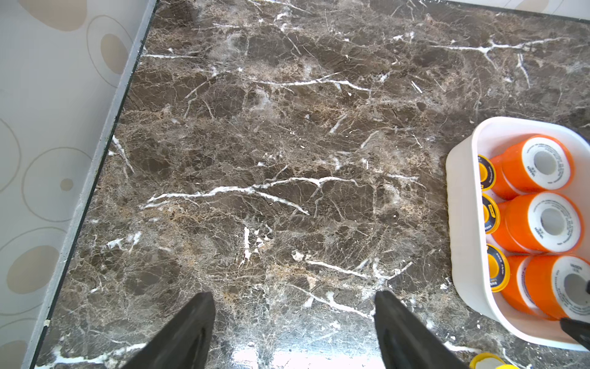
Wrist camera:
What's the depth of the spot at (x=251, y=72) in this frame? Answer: 351 mm.
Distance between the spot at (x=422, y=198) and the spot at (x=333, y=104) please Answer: 193 mm.
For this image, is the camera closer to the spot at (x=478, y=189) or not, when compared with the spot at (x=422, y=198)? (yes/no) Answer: Yes.
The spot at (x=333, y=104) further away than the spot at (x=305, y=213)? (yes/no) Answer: Yes.
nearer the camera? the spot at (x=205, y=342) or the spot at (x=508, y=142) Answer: The spot at (x=205, y=342).
